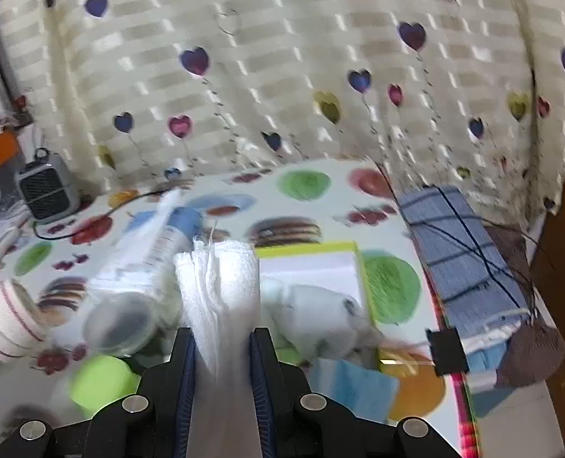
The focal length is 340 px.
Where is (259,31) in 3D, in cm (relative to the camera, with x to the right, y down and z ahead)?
(-2.8, -38.3, 57.2)

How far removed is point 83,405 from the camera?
0.183 meters

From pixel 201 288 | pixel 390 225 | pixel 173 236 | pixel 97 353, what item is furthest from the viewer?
pixel 390 225

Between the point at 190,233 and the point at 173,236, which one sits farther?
the point at 190,233

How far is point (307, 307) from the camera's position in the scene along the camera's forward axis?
240 mm

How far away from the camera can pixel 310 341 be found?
0.219m

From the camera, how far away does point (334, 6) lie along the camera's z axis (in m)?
0.523

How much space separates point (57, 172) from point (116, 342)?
46.9 centimetres

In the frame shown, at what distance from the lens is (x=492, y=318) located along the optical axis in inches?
19.13

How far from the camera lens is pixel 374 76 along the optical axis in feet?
1.950

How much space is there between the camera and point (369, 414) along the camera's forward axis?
17.3cm

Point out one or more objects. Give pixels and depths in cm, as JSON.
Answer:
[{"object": "folded white tissue wad", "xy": [221, 319], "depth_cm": 11.1}, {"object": "green-rimmed box", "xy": [358, 251], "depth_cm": 33.2}]

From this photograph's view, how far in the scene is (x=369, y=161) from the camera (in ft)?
1.870

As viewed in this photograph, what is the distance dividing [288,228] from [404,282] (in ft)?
0.551

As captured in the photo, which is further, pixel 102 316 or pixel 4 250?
pixel 4 250

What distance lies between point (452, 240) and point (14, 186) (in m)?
1.109

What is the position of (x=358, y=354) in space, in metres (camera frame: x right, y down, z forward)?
(0.054, 0.083, 0.213)

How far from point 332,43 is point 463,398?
1.975ft
